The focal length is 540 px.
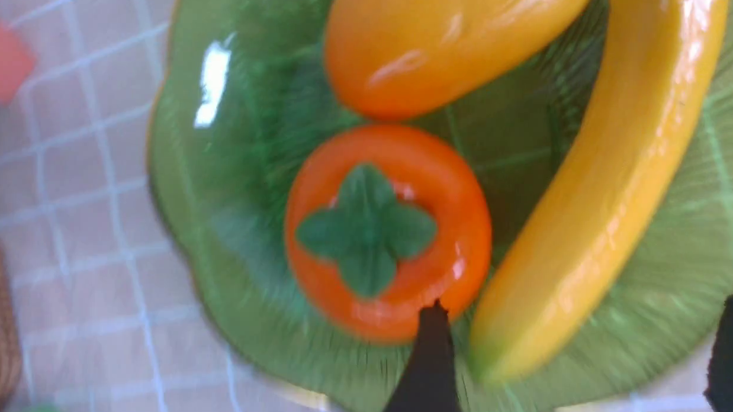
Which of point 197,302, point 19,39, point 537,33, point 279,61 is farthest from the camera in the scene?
point 19,39

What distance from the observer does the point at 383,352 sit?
26.2 cm

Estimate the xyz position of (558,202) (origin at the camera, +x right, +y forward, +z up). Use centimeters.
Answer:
(7.0, 19.7, 0.1)

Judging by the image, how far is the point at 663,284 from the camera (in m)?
0.224

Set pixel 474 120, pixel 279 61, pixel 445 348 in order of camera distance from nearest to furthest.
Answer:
pixel 445 348 → pixel 474 120 → pixel 279 61

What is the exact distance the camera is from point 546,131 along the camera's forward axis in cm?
23.3

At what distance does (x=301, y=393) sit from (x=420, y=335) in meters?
0.204

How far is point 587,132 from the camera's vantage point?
0.195 metres

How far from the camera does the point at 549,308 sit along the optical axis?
0.192 m

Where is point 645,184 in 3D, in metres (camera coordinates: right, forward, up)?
(0.095, 0.182, 0.007)

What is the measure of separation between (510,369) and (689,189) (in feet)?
0.342

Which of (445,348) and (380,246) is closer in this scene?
(445,348)

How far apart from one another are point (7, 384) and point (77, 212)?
0.378 feet

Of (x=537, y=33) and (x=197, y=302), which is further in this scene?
(x=197, y=302)

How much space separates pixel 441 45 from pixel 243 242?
0.474 feet

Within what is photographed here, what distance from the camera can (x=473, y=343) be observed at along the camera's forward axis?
0.208m

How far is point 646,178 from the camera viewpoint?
0.597 feet

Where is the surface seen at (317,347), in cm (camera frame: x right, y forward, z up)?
(-2.6, 27.8, -7.4)

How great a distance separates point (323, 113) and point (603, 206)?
0.467 feet

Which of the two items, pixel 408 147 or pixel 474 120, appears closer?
pixel 408 147

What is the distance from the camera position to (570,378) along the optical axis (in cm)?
23.8

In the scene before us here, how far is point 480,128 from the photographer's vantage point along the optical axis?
0.791 ft

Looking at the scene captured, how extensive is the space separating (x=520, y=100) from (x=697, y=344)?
12.6cm
